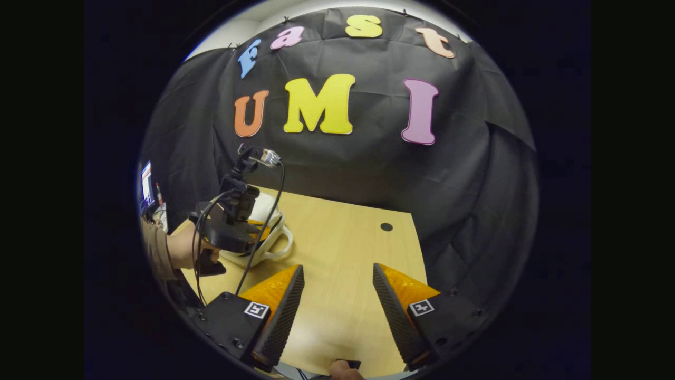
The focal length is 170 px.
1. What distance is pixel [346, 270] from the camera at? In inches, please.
Approx. 19.5 inches
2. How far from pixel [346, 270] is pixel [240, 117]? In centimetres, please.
Approx. 103.1 centimetres
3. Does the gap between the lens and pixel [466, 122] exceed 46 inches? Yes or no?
No
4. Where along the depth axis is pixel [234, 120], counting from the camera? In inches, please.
Approx. 31.1 inches
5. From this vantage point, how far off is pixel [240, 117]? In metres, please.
Approx. 0.775 metres
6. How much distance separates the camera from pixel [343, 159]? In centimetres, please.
Approx. 76.3 centimetres
